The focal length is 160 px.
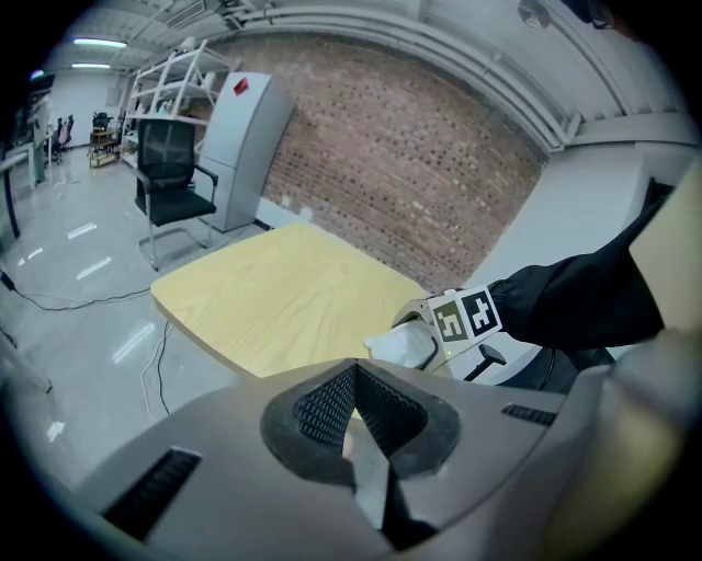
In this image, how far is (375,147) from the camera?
1.298 meters

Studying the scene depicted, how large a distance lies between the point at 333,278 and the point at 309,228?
1.082 ft

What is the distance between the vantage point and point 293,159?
145.0 cm

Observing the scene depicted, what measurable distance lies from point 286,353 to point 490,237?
207.1 centimetres

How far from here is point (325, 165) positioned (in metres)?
1.448

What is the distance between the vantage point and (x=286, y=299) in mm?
290

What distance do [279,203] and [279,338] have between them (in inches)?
74.82

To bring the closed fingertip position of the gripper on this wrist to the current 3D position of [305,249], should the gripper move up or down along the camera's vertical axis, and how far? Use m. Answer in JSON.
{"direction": "up", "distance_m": 0.140}

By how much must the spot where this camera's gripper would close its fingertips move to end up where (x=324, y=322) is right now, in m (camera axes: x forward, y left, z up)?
(0.182, 0.061, -0.028)

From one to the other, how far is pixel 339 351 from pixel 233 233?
1.807 meters

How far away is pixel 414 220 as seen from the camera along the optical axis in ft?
5.094

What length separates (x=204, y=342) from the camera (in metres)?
0.161

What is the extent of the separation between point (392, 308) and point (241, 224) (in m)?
1.888

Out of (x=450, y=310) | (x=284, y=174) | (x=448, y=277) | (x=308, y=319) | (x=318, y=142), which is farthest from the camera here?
(x=448, y=277)

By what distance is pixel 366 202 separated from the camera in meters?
1.553

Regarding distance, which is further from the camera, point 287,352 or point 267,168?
point 267,168

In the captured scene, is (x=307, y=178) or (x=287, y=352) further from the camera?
(x=307, y=178)

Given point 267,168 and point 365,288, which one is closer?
point 365,288

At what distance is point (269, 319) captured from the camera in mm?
241

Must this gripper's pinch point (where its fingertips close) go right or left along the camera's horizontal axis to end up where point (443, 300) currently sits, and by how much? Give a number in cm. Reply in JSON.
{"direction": "right", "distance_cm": 11.9}

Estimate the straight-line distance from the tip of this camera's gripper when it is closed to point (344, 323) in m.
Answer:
0.208

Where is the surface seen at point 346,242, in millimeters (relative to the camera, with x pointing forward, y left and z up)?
(1785, 81, 392)

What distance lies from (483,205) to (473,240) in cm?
37.9

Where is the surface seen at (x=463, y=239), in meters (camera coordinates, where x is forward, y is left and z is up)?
(1.526, -1.157, 0.410)

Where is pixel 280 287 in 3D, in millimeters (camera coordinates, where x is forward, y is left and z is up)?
(305, 142, -18)

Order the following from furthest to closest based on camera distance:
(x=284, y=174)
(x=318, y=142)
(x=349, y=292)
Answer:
(x=284, y=174)
(x=318, y=142)
(x=349, y=292)

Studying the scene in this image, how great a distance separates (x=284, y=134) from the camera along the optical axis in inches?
52.23
